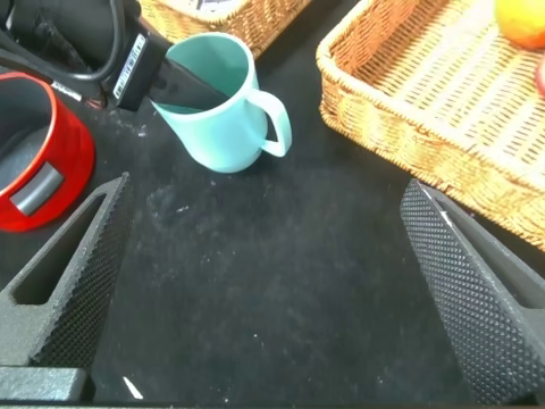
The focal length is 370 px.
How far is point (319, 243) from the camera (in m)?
0.293
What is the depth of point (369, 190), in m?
0.299
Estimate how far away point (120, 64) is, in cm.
22.8
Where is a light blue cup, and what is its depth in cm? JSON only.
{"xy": [221, 132], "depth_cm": 26.5}
